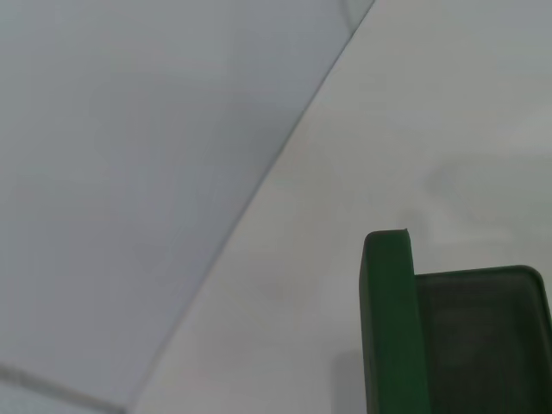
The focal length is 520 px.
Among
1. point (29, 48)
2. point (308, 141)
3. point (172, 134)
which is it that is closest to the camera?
point (29, 48)

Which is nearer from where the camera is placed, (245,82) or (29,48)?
(29,48)

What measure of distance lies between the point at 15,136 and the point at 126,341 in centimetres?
17.6

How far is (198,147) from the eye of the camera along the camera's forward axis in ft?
1.273

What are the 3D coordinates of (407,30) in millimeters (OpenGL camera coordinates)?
(128, 166, -493)

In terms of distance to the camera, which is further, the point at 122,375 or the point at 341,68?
the point at 341,68

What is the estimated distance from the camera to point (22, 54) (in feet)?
0.887

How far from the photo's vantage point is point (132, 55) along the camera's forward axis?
1.047 ft

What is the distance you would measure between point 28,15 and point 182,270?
0.215 m

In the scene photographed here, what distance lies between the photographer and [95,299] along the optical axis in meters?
0.351

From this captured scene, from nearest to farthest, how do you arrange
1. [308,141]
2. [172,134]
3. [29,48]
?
1. [29,48]
2. [172,134]
3. [308,141]

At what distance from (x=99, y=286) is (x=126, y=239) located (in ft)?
0.116

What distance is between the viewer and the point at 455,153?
40.7 cm

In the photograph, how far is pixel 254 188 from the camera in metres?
0.462

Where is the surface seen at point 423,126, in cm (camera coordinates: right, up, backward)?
(12.5, 6.8, -43.2)

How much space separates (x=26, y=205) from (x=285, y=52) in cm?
23.7

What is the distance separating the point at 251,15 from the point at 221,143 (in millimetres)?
96

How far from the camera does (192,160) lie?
0.387m

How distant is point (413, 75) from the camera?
1.520 ft

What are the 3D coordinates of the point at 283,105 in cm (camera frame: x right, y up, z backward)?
(1.1, 9.0, -45.3)

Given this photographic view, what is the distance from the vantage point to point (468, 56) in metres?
0.450

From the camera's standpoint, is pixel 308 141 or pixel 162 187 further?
pixel 308 141
